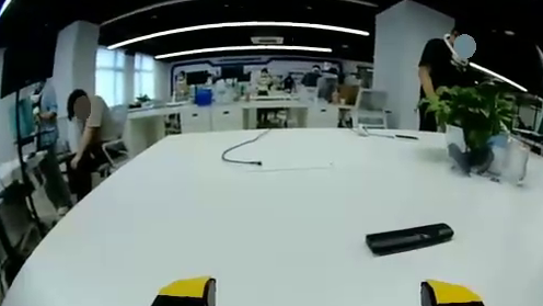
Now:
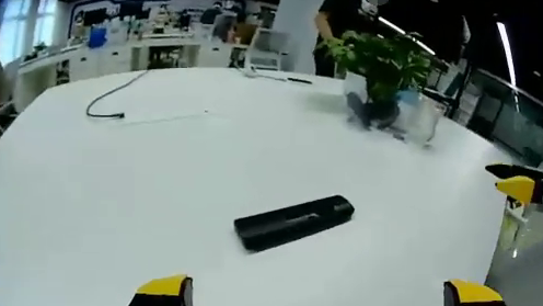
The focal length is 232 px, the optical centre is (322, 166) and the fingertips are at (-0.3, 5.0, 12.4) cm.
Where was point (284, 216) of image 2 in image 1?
[401, 234]
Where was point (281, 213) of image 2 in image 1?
[400, 232]
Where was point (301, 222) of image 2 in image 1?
[414, 239]
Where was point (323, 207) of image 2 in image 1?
[431, 230]
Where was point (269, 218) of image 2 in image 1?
[391, 235]
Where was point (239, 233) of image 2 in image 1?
[369, 243]
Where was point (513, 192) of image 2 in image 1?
out of view
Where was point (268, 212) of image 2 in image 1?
[390, 231]
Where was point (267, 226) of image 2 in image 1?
[389, 240]
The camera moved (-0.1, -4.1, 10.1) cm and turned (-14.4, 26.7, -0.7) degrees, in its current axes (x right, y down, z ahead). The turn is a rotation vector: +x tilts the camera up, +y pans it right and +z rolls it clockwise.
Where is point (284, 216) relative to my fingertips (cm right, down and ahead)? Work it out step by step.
Match in image 1: (401, 234)
Lens distortion: too large to triangulate
Depth ≈ 25.7 cm
Right of the camera ≈ -4.4 cm
Down from the camera ≈ 5.7 cm
Offset = (right, down, depth) - fingertips = (-4.4, 5.7, 25.7) - (-0.3, 5.0, 12.4) = (-4.1, 0.7, 13.3) cm
Between the fingers? no
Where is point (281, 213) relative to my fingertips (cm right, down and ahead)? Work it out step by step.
Match in image 1: (400, 232)
Lens distortion: too large to triangulate
Depth ≈ 26.2 cm
Right of the camera = (x - centre x) · depth / focal length = (281 - 322) · 26.2 / 232 = -4.6 cm
Down from the camera = (y - centre y) · depth / focal length = (213 - 166) · 26.2 / 232 = 5.3 cm
Offset = (right, down, depth) - fingertips = (-4.6, 5.3, 26.2) - (-0.3, 5.0, 12.4) = (-4.3, 0.3, 13.8) cm
Between the fingers? no
